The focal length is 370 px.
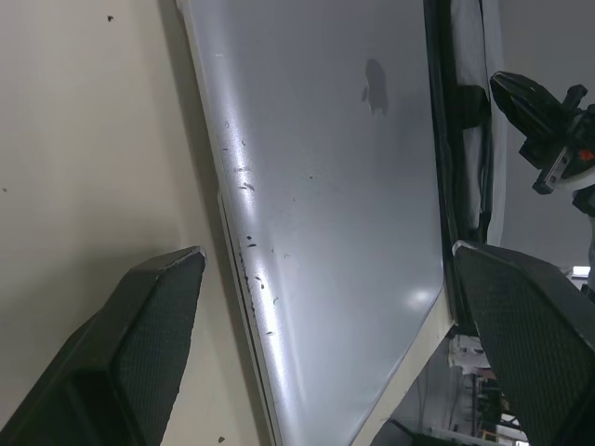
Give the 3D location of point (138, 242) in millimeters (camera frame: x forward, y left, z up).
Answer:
(92, 40, -5)

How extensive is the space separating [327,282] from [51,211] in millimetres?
92

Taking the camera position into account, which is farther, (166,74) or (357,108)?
(357,108)

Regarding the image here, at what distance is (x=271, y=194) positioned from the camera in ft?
0.365

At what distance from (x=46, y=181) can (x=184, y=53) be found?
0.050 m

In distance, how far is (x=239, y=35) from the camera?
0.102m

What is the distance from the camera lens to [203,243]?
0.343 ft

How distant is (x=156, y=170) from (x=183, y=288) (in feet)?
0.106

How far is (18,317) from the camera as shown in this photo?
71 millimetres

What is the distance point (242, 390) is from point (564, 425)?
0.086 m

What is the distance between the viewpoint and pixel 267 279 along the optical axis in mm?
111

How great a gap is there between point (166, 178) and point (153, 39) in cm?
3.6

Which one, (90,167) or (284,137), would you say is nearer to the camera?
(90,167)

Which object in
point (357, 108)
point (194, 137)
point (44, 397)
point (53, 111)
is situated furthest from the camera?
point (357, 108)

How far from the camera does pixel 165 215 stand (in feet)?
0.318

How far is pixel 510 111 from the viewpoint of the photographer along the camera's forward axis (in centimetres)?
33.0

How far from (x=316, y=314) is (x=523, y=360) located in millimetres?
73

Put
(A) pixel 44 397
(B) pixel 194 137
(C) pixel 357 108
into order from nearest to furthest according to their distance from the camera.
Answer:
(A) pixel 44 397 → (B) pixel 194 137 → (C) pixel 357 108

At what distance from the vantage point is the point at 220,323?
0.110 meters

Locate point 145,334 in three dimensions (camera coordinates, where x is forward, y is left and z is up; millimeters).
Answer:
(65, 27, -20)

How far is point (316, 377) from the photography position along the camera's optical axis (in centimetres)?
13.3

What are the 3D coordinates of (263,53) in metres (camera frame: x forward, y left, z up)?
(0.109, 0.010, 0.050)

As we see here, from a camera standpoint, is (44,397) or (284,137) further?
(284,137)
